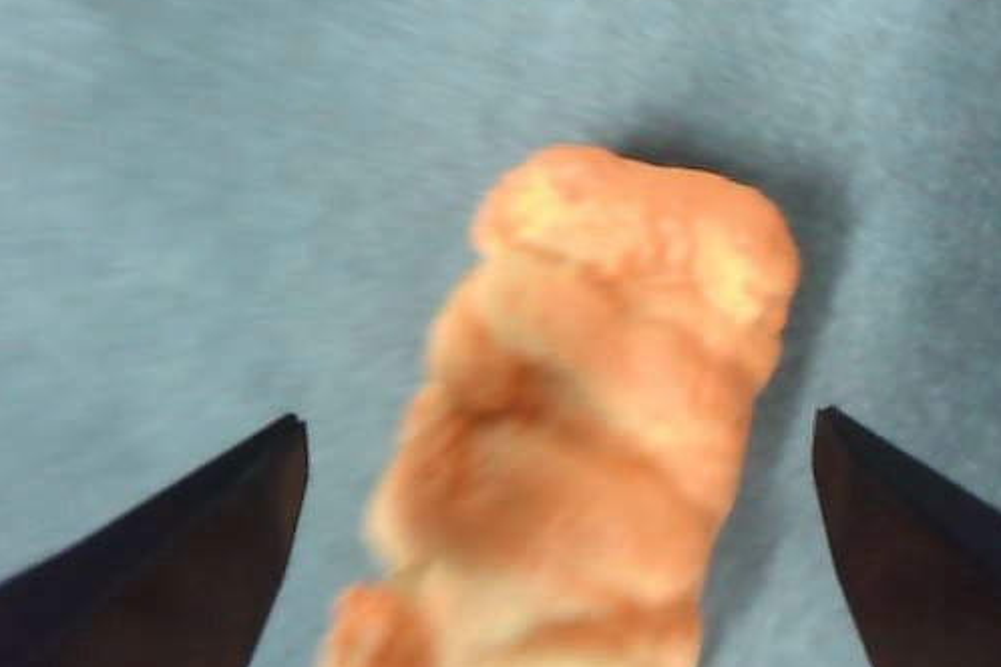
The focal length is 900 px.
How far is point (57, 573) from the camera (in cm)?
8.2
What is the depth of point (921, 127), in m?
0.173
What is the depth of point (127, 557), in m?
0.085
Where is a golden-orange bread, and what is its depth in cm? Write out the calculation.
Position in the image: (553, 499)
Endpoints: (408, 412), (732, 498)
Size in pixels = √((732 - 408)² + (498 - 412)²) = 335 px
Real size ≈ 5.5 cm
Depth = focal length × real size / size in pixels = 900 × 5.5 / 335 = 14.8 cm
